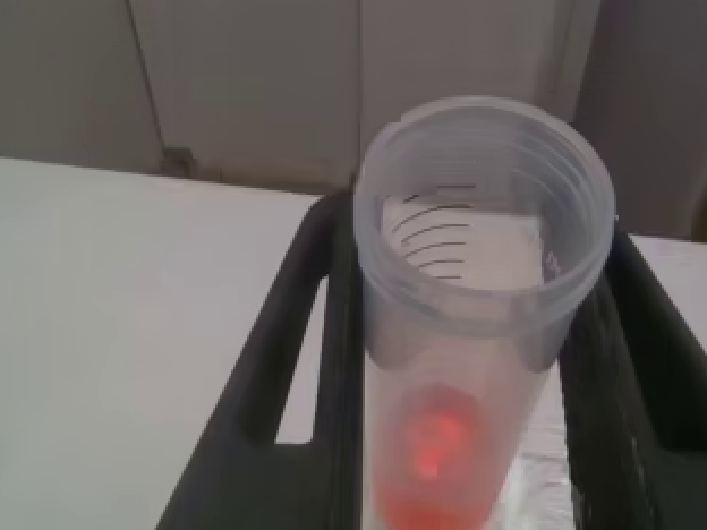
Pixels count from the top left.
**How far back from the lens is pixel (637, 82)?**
around 1.05 metres

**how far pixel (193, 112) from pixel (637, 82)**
around 0.80 metres

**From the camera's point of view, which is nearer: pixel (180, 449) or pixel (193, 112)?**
pixel (180, 449)

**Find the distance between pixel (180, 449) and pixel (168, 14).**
around 1.11 metres

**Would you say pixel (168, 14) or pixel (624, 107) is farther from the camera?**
pixel (168, 14)

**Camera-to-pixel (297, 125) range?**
around 1.33 metres

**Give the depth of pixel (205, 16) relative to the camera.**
around 1.23 metres

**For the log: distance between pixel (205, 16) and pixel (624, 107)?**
around 0.69 metres

